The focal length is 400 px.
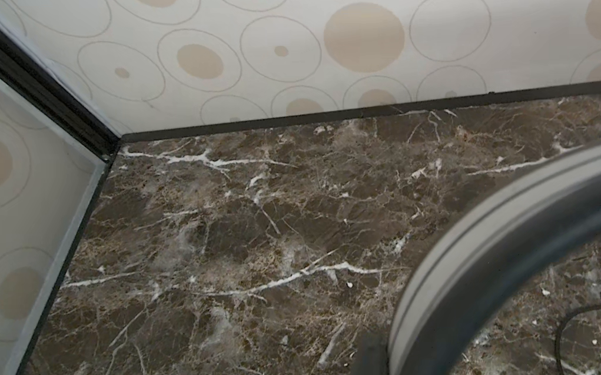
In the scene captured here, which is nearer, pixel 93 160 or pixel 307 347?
pixel 307 347

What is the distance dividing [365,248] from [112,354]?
0.290 metres

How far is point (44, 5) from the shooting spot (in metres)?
0.519

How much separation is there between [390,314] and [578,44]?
0.400m

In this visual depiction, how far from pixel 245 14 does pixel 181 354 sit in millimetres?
361

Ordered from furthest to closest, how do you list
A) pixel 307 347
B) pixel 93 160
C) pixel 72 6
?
pixel 93 160 → pixel 72 6 → pixel 307 347

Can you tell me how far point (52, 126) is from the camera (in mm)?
652

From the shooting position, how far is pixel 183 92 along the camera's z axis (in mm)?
615

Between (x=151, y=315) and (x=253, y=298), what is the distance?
0.387 feet

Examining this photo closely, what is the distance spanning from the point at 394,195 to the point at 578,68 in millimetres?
315

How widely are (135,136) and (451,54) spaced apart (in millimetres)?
496

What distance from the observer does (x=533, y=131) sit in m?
0.453

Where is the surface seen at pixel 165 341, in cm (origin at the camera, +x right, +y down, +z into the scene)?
(-13.6, 15.1, 49.7)

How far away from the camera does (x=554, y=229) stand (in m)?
0.052

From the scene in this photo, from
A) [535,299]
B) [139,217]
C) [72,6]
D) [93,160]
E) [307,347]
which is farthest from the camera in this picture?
[93,160]

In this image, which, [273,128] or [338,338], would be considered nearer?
[338,338]

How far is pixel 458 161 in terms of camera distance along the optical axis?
0.470 meters

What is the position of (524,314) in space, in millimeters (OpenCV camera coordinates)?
(224, 120, 373)

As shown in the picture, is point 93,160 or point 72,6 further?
point 93,160

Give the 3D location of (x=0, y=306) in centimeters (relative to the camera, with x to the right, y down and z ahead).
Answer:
(-34.2, 12.5, 59.1)

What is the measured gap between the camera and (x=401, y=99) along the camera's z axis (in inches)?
22.29

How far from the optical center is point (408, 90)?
0.551 meters

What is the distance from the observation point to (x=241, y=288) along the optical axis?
494 mm
